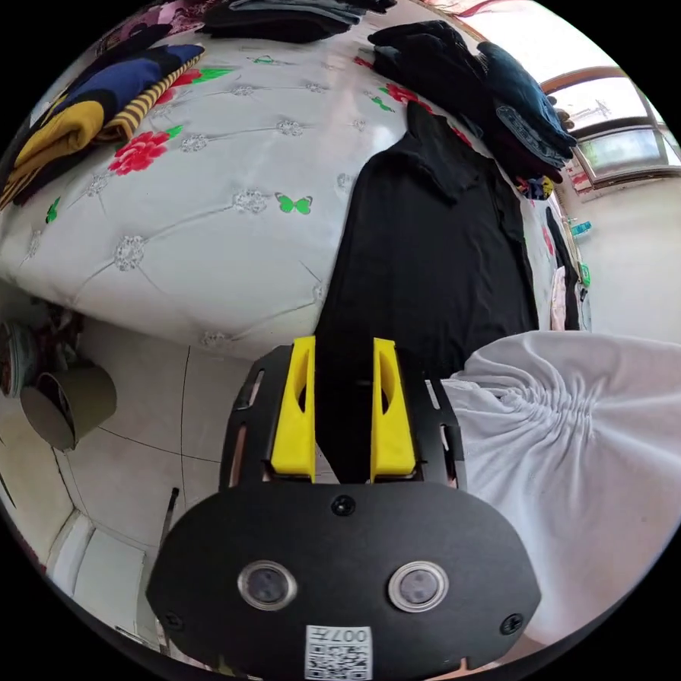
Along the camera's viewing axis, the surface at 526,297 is 13.4 inches out.
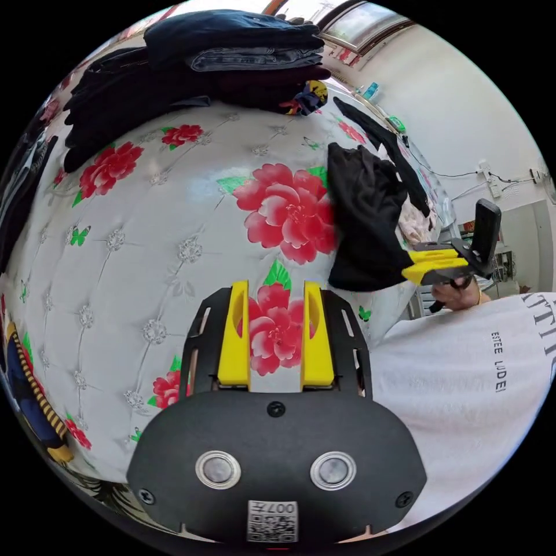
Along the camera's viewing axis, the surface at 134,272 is 5.9 inches out.
